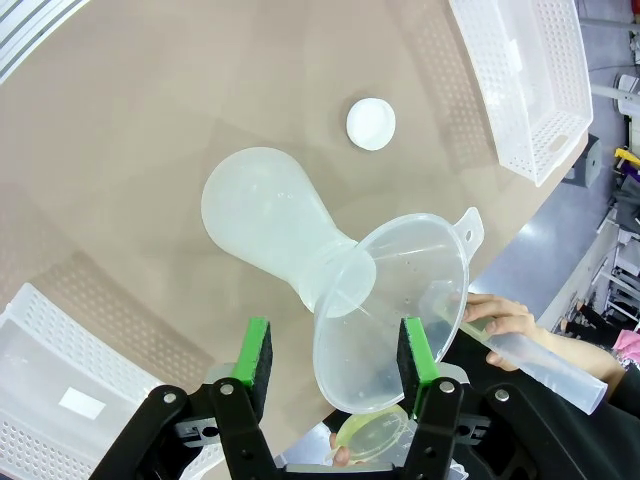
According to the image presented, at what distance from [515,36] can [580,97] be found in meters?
0.153

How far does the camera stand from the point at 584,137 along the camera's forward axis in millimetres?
598

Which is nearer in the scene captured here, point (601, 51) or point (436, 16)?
point (436, 16)

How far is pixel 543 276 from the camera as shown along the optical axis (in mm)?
2780

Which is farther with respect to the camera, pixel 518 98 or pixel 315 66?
pixel 518 98

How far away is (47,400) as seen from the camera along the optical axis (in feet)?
0.974

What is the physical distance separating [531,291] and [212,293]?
310.3 cm

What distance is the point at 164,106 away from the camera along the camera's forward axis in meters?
0.265

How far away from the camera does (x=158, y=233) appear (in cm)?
30.4

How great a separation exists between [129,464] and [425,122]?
41.6 centimetres

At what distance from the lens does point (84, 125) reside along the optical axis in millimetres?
237

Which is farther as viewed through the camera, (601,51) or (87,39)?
(601,51)

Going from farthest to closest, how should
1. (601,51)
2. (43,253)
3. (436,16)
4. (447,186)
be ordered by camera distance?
1. (601,51)
2. (447,186)
3. (436,16)
4. (43,253)

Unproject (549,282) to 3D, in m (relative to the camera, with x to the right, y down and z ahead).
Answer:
(2.133, 0.356, 2.930)

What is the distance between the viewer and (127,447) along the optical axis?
7.5 centimetres

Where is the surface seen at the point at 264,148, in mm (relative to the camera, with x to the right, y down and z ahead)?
(-53, -88, 321)

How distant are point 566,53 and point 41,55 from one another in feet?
2.146

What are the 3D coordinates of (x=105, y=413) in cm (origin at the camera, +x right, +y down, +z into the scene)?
(-25.6, 19.9, 34.0)

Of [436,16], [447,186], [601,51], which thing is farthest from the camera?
[601,51]

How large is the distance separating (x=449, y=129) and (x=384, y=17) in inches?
6.41

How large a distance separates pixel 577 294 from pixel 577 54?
14.129 feet

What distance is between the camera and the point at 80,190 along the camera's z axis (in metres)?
0.255

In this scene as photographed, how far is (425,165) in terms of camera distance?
418mm
